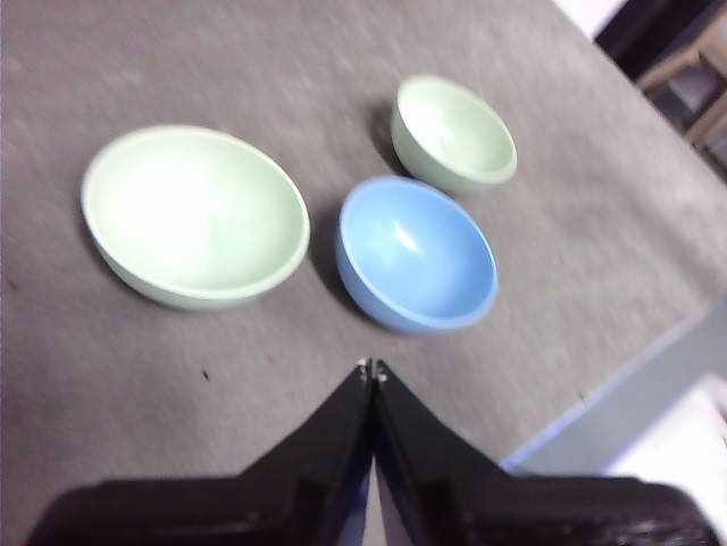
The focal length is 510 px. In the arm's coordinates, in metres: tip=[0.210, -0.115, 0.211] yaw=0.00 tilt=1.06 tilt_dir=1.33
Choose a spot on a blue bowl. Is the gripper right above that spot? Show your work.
Blue bowl: pixel (417, 267)
Where the gripper would land: (225, 536)
Gap right in the image ~ 0.127 m
Gap up in the image ~ 0.215 m
Image right, in the arm's axes = (cos(yaw), sin(yaw)) = (cos(0.00), sin(0.00)) = (1.000, 0.000)
Image up, in the arm's axes = (-sin(yaw), cos(yaw)) = (0.000, 1.000)
Move = gap right * image right + gap up * image up = 0.127 * (1.000, 0.000) + 0.215 * (0.000, 1.000) = (0.127, 0.215) m
New position = tip + move = (0.210, -0.115) + (0.127, 0.215) = (0.337, 0.100) m
Length of the move = sqrt(0.127**2 + 0.215**2) = 0.250 m
Lined up (within 0.02 m)? 0.250 >= 0.02, so no
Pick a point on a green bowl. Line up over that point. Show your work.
Green bowl: pixel (198, 221)
Where the gripper would land: (225, 536)
Gap right in the image ~ -0.056 m
Gap up in the image ~ 0.201 m
Image right, in the arm's axes = (cos(yaw), sin(yaw)) = (cos(0.00), sin(0.00)) = (1.000, 0.000)
Image up, in the arm's axes = (-sin(yaw), cos(yaw)) = (0.000, 1.000)
Move = gap right * image right + gap up * image up = -0.056 * (1.000, 0.000) + 0.201 * (0.000, 1.000) = (-0.056, 0.201) m
New position = tip + move = (0.210, -0.115) + (-0.056, 0.201) = (0.154, 0.086) m
Length of the move = sqrt((-0.056)**2 + 0.201**2) = 0.209 m
Lined up before the move (within 0.02 m)? 0.209 >= 0.02, so no
